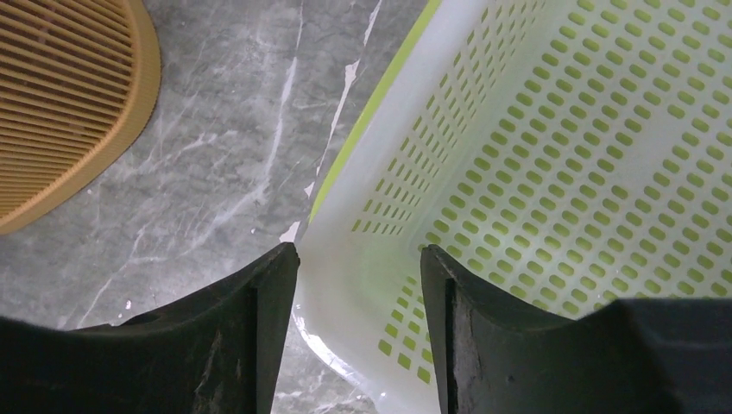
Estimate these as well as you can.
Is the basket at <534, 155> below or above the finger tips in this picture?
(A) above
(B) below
A
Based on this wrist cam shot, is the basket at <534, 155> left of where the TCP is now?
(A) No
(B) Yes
A
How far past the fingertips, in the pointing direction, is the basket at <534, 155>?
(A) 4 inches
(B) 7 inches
A
